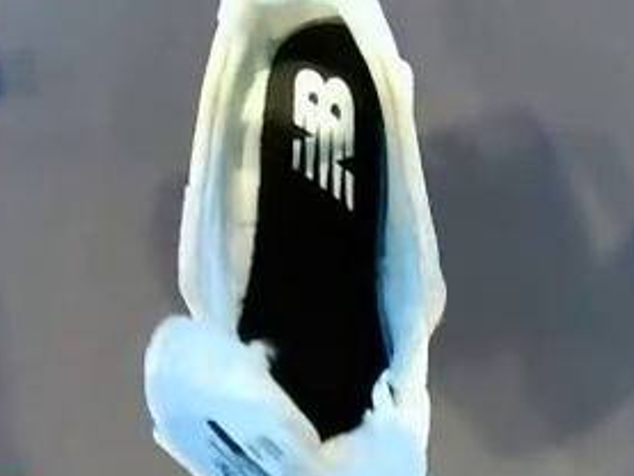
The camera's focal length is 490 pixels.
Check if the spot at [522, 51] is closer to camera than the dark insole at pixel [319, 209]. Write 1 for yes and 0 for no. 0
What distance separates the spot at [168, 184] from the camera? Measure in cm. Around 24.8 cm.
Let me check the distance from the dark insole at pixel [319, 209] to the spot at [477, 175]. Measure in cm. About 9.1 cm apart.
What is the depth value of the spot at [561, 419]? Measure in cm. 23.7 cm.
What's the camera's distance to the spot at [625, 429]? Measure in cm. It's about 23.4 cm away.
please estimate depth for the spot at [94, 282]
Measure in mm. Around 251 mm.
